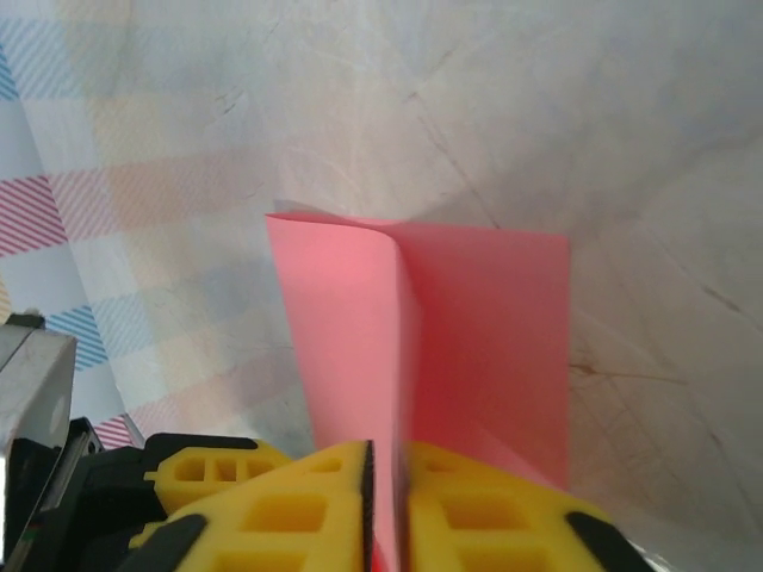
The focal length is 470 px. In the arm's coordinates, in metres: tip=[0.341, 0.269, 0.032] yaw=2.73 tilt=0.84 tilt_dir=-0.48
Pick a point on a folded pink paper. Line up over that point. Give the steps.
Folded pink paper: at (477, 322)
Where the gripper would land: (457, 414)
Offset right in the picture ~ 0.004 m
Offset up in the picture ~ 0.026 m
Picture right, in the arm's axes = (cos(yaw), sin(yaw)) = (cos(2.73), sin(2.73)) = (-0.916, 0.400)
Picture up, in the arm's axes = (-sin(yaw), cos(yaw)) = (-0.400, -0.916)
Move = offset right * picture right + offset up * picture up = 0.004 * (-0.916, 0.400) + 0.026 * (-0.400, -0.916) = (-0.014, -0.022) m
New position = tip + move = (0.341, 0.269) + (-0.014, -0.022) = (0.327, 0.247) m
Length of the move = sqrt((-0.014)**2 + (-0.022)**2) = 0.026 m
Lined up before the move (within 0.02 m)? 0.026 >= 0.02, so no
